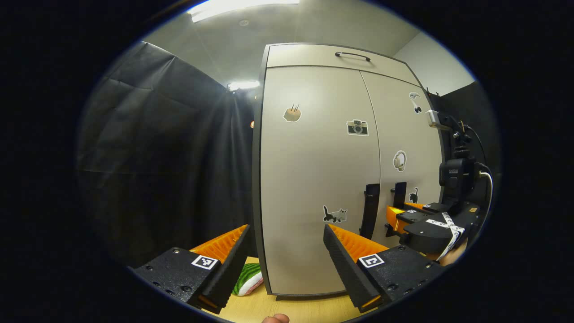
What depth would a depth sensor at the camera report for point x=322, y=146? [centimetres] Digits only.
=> 27.8
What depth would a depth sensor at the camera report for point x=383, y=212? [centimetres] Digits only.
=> 25.8
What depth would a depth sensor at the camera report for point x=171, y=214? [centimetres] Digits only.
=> 43.3
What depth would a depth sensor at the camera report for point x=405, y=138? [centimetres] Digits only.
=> 25.5
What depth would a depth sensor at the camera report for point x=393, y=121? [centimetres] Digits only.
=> 26.0
